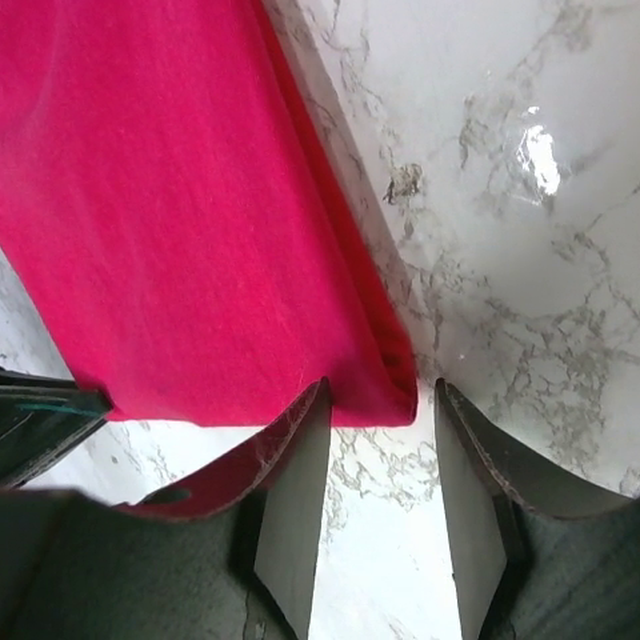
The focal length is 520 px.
Operator: Left or right of the claw is the red cloth at (150, 179)? Format: JSON
Robot: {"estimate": "left"}
Operator: Please tell me the depth of the red cloth at (150, 179) as seen from the camera. Give it in inches. Format: JSON
Robot: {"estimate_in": 6.7}
